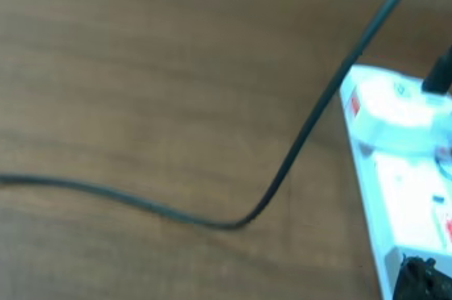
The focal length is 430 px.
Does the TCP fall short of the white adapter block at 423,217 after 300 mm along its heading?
no
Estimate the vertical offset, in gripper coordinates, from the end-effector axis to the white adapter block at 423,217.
77 mm down
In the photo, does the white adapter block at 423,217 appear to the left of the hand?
no
